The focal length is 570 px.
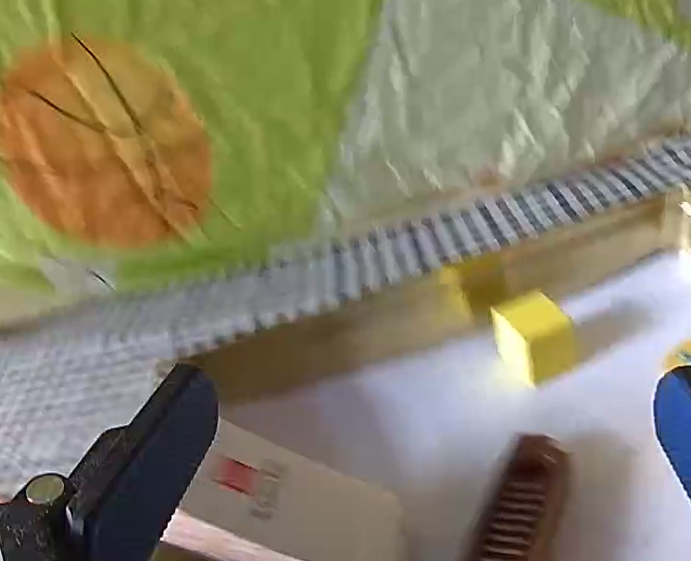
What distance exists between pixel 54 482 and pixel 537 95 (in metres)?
0.399

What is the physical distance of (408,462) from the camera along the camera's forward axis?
0.749 feet

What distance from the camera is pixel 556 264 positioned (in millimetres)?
278

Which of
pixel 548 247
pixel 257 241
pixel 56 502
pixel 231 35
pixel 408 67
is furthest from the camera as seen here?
pixel 257 241

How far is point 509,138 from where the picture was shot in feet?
1.316

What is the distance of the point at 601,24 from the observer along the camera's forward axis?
36.9 cm

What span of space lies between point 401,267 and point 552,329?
0.162 m

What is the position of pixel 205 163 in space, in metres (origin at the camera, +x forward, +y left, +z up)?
(0.373, 0.096, 0.077)

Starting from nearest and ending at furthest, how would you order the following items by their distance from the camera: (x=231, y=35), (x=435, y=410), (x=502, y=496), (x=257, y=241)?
(x=502, y=496) < (x=435, y=410) < (x=231, y=35) < (x=257, y=241)

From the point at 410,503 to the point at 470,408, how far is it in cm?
5.6

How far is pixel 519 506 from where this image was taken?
17.2 centimetres

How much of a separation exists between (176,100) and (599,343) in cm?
29.3

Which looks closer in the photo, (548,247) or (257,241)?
(548,247)

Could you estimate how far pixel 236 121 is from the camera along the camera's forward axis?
0.364 m

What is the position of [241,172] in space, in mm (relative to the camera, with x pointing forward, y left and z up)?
(380, 72, 72)

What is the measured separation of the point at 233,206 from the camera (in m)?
0.391

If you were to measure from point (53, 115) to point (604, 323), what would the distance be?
14.20 inches

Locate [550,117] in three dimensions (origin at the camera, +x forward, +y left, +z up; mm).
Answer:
(395, -153, 122)

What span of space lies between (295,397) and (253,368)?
0.025m

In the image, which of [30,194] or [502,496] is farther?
[30,194]

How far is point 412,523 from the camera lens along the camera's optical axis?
201 mm

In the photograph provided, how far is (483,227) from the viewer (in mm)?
397

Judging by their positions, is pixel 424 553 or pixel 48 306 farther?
pixel 48 306
